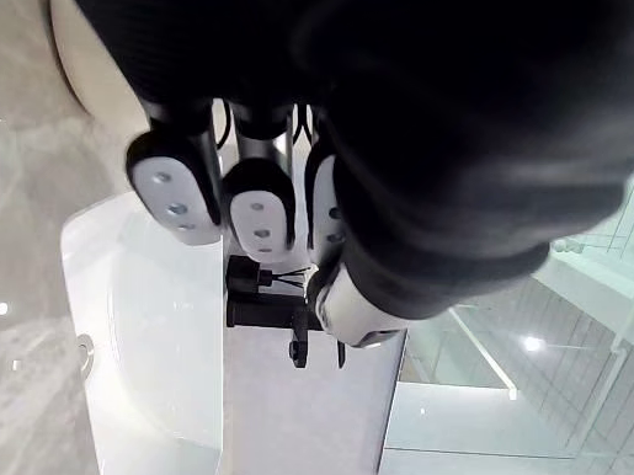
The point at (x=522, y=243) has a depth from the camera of 2.7 in.
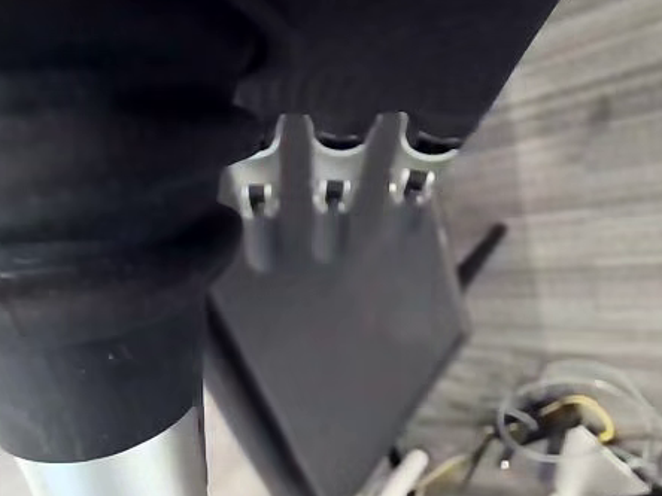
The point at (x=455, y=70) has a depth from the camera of 3.0 in.
